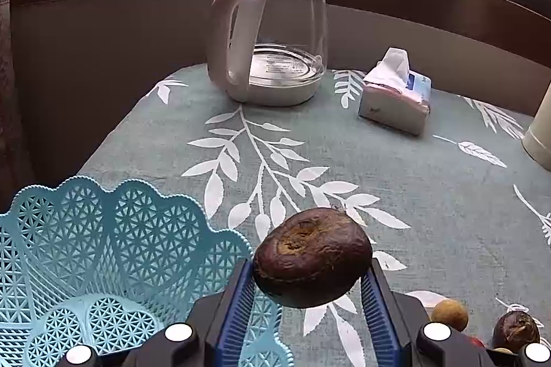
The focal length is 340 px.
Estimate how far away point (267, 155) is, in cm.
34.9
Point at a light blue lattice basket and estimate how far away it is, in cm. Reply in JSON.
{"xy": [78, 263], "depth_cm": 19.1}
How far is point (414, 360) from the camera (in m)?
0.070
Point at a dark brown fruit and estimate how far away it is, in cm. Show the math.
Location: (313, 258)
Edges: (274, 300), (349, 218)
Span in the image = sqrt((349 - 274)^2 + (300 - 218)^2) = 111 px
Physical span ≈ 3.6 cm
Depth = focal length * physical span / span in the image = 340 * 3.6 / 111 = 11.0 cm
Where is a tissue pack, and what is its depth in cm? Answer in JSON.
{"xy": [396, 95], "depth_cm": 43.0}
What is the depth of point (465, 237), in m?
0.303
